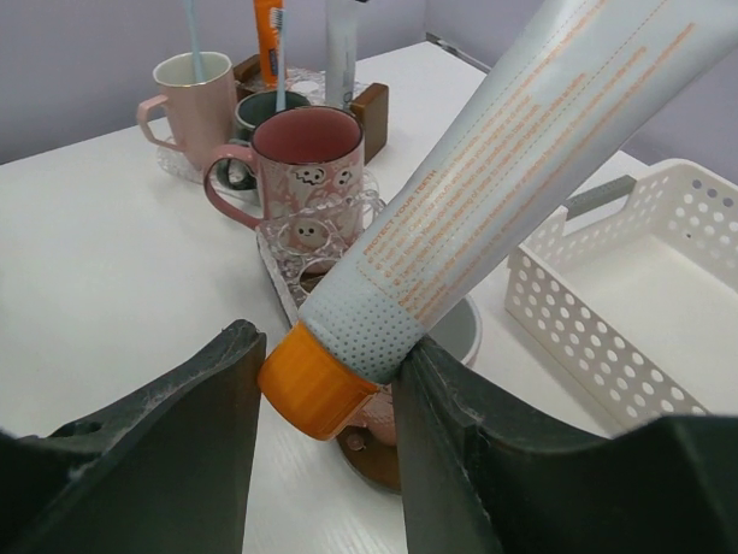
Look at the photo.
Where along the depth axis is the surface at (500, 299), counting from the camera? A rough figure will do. roughly 19 in
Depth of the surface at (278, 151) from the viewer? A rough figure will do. roughly 15 in
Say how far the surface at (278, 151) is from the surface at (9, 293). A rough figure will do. roughly 12 in
